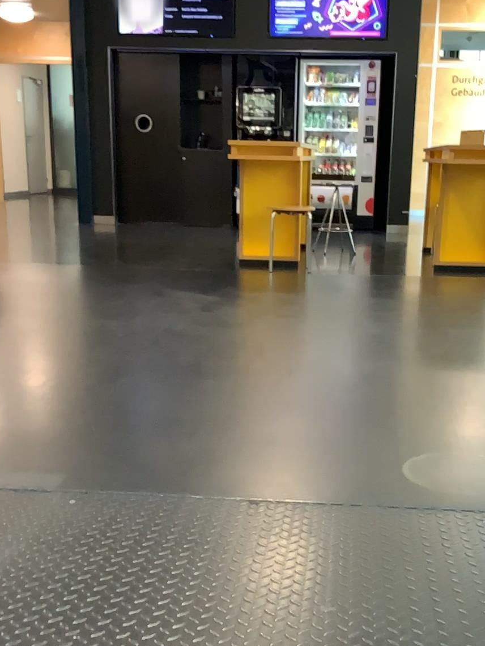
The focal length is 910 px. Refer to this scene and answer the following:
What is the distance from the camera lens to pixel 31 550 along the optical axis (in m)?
1.92

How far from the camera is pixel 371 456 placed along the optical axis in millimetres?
2533

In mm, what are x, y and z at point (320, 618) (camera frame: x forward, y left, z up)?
(1626, -142, -542)

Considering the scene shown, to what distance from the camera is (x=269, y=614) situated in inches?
64.7

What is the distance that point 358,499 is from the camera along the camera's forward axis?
2221mm

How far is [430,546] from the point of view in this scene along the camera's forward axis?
194cm

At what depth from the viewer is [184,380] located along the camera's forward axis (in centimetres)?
336

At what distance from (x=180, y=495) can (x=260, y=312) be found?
8.42 ft

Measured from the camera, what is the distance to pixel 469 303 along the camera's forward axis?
16.3 feet

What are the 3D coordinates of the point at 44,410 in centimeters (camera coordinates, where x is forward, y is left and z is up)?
(296, 64, -28)

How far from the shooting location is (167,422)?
284 centimetres

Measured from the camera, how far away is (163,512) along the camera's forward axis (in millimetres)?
2134

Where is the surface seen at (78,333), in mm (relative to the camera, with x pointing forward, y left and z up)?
(4160, 739, -52)
